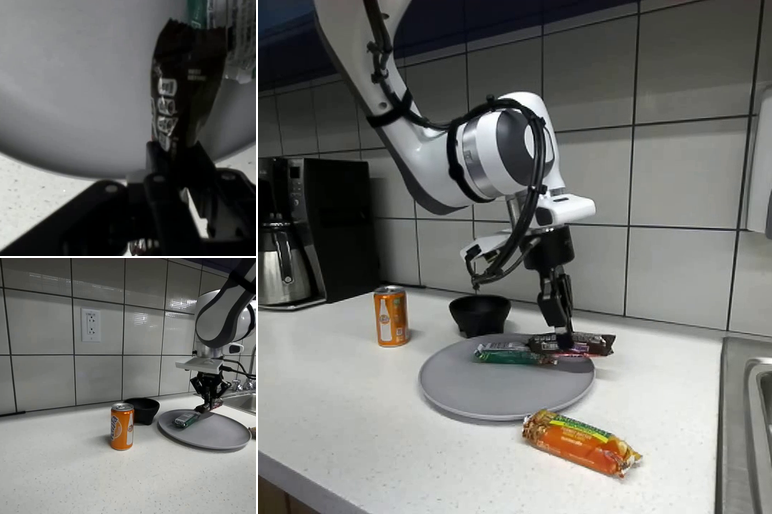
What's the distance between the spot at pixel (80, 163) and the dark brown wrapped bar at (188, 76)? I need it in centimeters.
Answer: 11.2 centimeters
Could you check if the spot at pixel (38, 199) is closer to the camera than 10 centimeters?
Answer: No
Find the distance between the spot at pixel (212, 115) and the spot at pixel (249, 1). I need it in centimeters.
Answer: It comes to 7.8 centimeters.
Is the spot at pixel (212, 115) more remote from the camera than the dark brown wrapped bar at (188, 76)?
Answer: Yes
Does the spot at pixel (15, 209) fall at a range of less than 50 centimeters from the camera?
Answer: Yes
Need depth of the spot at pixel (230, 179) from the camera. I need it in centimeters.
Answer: Around 12.4 centimeters.
